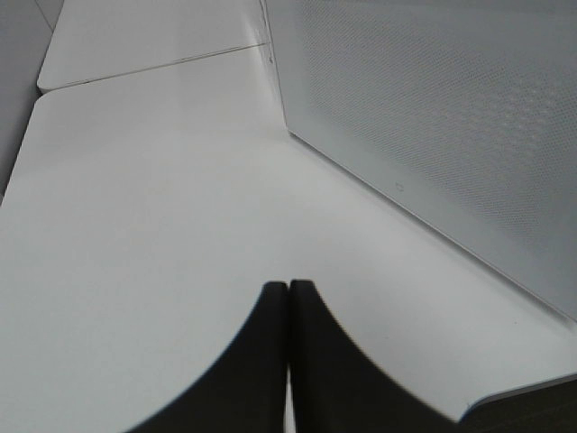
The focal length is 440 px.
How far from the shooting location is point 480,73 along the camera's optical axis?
0.274 meters

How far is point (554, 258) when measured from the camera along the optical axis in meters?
0.309

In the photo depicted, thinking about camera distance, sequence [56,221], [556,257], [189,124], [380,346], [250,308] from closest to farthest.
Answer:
[556,257]
[380,346]
[250,308]
[56,221]
[189,124]

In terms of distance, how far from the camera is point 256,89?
610 millimetres

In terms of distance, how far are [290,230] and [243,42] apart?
1.250ft

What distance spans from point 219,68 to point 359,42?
35.6 cm

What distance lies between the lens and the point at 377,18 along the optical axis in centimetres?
31.9

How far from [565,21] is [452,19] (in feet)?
0.219

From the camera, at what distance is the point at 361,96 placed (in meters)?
0.382

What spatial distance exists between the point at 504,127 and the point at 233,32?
54.3 cm

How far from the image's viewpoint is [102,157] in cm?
55.9

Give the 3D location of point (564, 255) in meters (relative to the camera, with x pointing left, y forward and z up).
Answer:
(-0.185, 0.299, -0.039)

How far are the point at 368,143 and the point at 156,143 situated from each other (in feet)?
0.924

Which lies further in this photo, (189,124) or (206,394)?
(189,124)

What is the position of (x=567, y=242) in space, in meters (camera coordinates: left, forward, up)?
(-0.182, 0.291, -0.029)

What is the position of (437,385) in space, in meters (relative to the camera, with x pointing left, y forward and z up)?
(-0.110, 0.328, -0.138)

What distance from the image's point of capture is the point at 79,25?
0.816m

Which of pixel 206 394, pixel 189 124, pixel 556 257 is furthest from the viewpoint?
pixel 189 124

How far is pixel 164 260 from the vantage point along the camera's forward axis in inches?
17.28

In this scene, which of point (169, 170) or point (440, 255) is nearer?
point (440, 255)

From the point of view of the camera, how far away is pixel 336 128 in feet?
1.462

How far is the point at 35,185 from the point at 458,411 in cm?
50.7
